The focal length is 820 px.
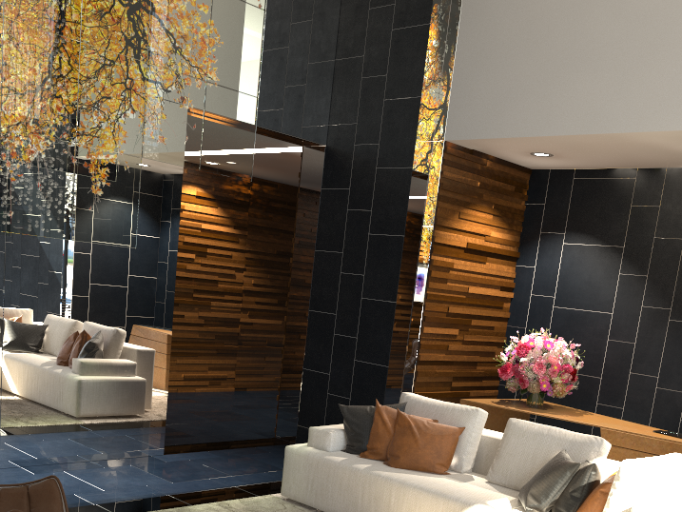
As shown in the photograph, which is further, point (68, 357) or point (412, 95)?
point (412, 95)

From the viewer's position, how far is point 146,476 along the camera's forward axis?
6.01 m

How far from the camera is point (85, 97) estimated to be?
5.24m

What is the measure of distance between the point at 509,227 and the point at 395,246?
3.90 feet

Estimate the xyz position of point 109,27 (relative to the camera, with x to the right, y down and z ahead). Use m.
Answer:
(-1.38, -1.32, 5.35)

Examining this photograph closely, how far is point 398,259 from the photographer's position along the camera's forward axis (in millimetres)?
7202

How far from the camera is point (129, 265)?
6513 mm

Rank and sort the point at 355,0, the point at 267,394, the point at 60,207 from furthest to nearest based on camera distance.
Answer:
the point at 267,394
the point at 355,0
the point at 60,207

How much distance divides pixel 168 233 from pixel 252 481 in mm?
2081

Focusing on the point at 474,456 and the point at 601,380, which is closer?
the point at 474,456

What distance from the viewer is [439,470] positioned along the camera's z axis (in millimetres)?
5226

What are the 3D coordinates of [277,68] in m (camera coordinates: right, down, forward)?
(-0.54, -1.53, 7.50)

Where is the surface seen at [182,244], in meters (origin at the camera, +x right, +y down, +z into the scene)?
(-1.94, -0.12, 10.37)

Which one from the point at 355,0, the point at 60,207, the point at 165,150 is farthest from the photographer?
the point at 355,0

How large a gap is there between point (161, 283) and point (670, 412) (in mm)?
4298

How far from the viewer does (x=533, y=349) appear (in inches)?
271

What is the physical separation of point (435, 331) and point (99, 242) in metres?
2.98

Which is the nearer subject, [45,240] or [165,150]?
[165,150]

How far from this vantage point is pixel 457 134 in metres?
6.92

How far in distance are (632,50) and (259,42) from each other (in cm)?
253

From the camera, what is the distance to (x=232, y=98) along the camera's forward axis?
19.7 ft

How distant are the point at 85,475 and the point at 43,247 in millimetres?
1652

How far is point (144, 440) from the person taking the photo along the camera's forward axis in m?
6.63
